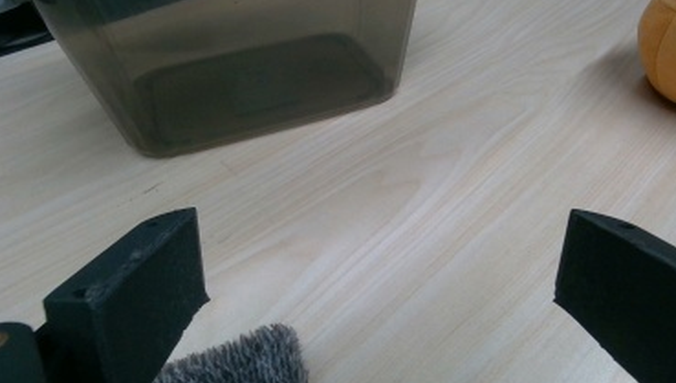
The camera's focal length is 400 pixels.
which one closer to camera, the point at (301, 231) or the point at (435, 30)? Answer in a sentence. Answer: That's the point at (301, 231).
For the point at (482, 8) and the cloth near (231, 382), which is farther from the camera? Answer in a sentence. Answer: The point at (482, 8) is further away.
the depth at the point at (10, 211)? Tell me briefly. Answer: 238 mm from the camera.
